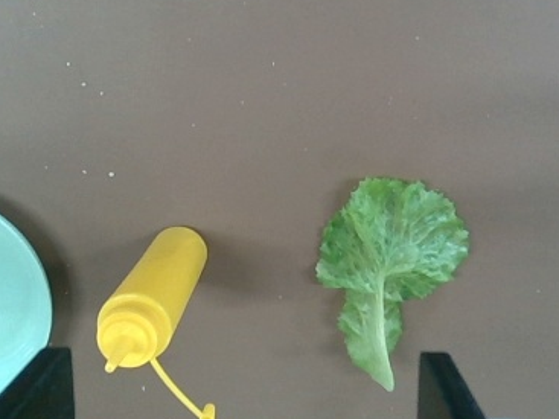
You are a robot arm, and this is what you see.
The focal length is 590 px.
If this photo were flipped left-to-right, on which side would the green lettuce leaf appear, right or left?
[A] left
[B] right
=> [A] left
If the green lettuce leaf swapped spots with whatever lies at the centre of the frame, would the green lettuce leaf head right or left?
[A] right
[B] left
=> [B] left
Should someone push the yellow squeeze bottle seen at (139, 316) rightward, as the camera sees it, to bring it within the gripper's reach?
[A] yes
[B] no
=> [A] yes
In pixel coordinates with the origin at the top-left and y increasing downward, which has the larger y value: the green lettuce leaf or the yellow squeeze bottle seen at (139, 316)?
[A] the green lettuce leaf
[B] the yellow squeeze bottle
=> [B] the yellow squeeze bottle
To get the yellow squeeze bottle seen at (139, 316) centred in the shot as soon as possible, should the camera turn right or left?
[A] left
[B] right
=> [A] left
